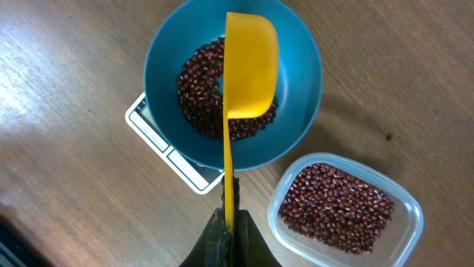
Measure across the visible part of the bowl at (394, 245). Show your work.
True size ≈ 16.1 cm
Edges: (278, 183), (412, 250)
Size in the image = √((412 − 278)² + (250 − 183)²) = 150 px
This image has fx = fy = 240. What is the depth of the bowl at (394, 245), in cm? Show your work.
Distance from the camera = focal length × true size ÷ size in the image = 240 × 16.1 ÷ 150 = 25.8 cm
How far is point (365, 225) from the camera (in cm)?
30.1
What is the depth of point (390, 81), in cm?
31.5
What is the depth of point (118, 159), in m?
0.342
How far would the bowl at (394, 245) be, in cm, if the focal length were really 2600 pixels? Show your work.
Distance from the camera = focal length × true size ÷ size in the image = 2600 × 16.1 ÷ 150 = 279.1 cm
